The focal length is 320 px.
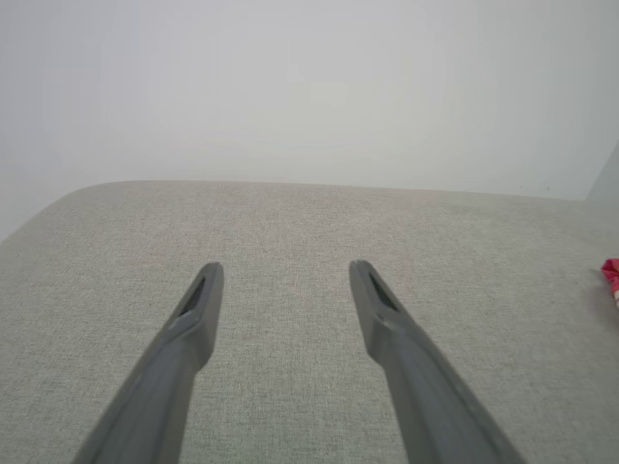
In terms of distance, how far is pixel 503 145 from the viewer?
0.658 meters

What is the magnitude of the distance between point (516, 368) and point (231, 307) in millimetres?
212

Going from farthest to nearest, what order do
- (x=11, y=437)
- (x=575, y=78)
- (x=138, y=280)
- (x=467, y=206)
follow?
(x=575, y=78)
(x=467, y=206)
(x=138, y=280)
(x=11, y=437)

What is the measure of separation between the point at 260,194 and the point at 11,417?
0.332 m

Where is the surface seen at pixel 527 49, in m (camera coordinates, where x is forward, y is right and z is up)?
(0.564, 0.383, 0.321)

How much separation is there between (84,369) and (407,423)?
0.230 meters

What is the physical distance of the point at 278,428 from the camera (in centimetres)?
19.3

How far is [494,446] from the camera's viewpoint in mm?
55

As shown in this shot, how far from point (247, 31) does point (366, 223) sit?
38.0 cm

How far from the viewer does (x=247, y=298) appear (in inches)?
10.51

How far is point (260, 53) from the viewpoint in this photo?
523mm

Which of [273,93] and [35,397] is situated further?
[273,93]

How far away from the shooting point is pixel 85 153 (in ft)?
1.919

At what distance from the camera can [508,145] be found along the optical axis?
658mm

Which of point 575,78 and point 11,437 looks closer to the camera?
point 11,437

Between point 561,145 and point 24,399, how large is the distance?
0.891m

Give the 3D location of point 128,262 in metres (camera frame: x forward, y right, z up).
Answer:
(0.300, -0.175, -0.029)

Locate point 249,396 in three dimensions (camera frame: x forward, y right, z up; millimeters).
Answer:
(205, -38, -104)

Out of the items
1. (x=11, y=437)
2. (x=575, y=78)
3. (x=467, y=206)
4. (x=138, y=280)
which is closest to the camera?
(x=11, y=437)

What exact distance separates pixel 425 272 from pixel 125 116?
22.28 inches

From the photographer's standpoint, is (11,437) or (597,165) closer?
(11,437)

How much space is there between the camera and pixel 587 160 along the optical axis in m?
0.693

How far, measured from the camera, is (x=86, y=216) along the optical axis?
0.381 meters
